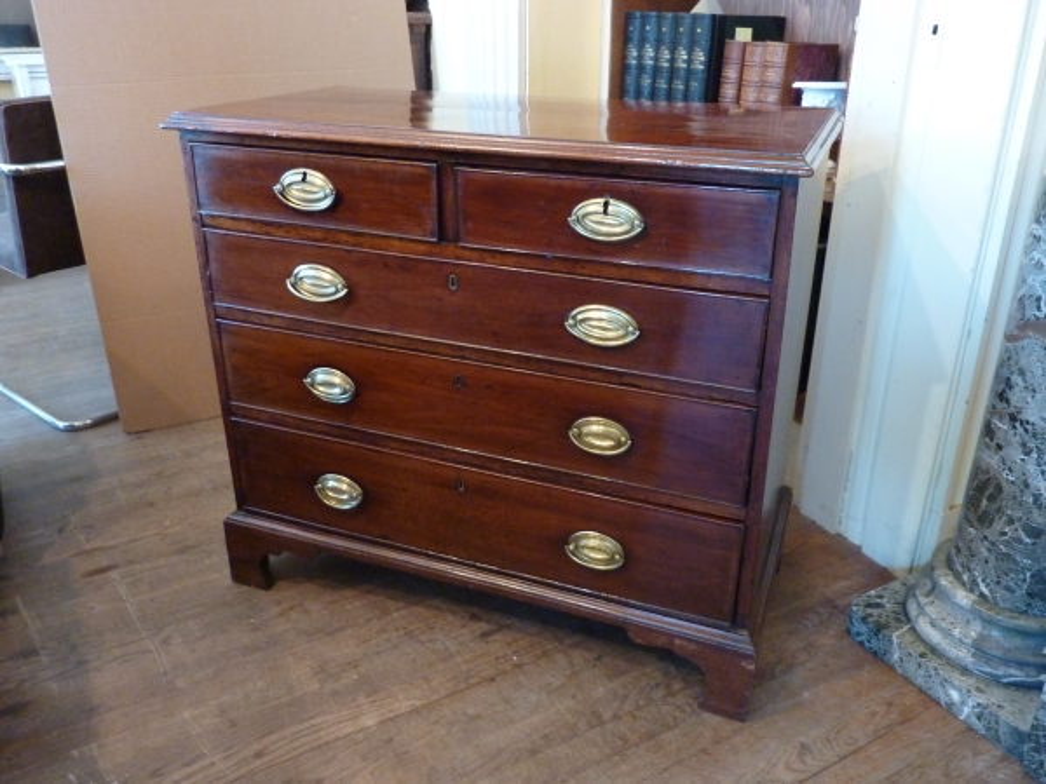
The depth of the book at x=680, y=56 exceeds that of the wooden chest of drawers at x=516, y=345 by 98 cm.
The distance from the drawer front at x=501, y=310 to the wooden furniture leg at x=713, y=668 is 66 cm.
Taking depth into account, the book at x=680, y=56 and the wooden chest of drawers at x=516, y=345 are 125 cm apart.
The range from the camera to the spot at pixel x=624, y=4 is 327 cm.
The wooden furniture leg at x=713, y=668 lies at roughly 225 cm from the camera.
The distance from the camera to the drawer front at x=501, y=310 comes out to 216 cm.
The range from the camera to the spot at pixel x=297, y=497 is 249 cm.
